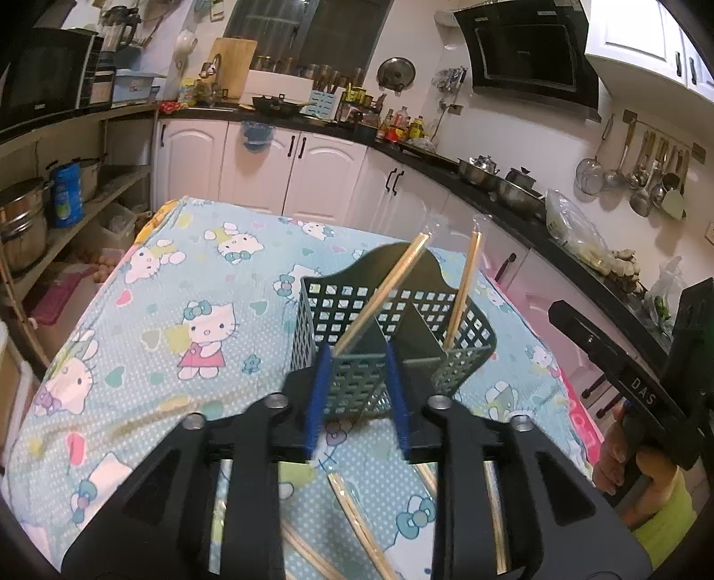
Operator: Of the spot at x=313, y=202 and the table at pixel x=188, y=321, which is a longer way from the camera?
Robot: the spot at x=313, y=202
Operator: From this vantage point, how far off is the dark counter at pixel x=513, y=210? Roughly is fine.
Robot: ~671 mm
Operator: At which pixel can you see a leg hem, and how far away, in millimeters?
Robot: not found
